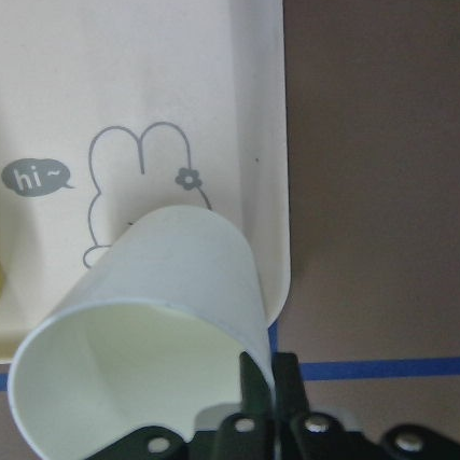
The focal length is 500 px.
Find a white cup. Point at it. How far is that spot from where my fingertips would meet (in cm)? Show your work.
Where the fingertips would meet: at (275, 382), depth ≈ 16.0 cm
White cup: at (143, 342), depth ≈ 19.6 cm
Ahead = object depth − fingertip depth = 19.6 − 16.0 = 3.6 cm
Right of the fingertips ≈ -4.9 cm
Down from the fingertips ≈ -0.3 cm
Distance = √(ahead² + right² + down²) = √(3.6² + (-4.9)² + (-0.3)²) = 6.1 cm
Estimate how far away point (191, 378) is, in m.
0.183
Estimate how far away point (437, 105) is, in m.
0.204
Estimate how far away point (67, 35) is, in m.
0.192
